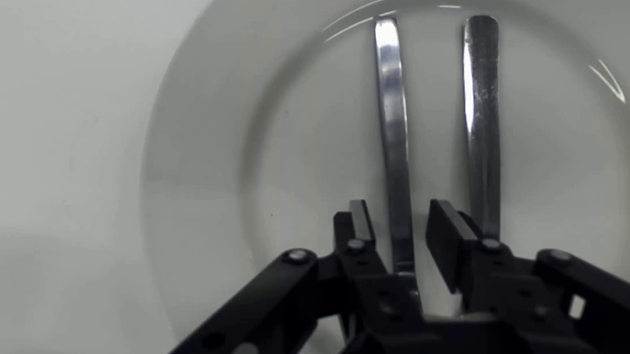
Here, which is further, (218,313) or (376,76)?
(376,76)

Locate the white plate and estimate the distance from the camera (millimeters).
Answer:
(190, 145), 177 millimeters

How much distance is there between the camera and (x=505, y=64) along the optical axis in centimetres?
17.8

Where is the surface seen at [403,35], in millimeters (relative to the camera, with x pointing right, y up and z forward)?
(42, 67, 184)

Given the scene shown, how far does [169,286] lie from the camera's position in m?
0.177

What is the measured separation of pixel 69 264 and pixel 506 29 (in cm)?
23.8

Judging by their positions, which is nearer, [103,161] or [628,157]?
[628,157]

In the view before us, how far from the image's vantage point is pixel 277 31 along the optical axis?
7.15 inches

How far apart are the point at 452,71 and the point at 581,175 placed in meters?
0.073

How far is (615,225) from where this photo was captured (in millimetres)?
166

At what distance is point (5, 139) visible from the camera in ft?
0.671

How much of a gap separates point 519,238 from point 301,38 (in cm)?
13.4

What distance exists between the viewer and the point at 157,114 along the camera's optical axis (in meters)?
0.197

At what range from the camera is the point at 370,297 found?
93mm

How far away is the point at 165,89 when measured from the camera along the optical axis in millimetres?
175

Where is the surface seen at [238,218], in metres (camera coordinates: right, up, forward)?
(-0.035, -0.019, 0.177)

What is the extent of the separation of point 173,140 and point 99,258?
0.074 meters
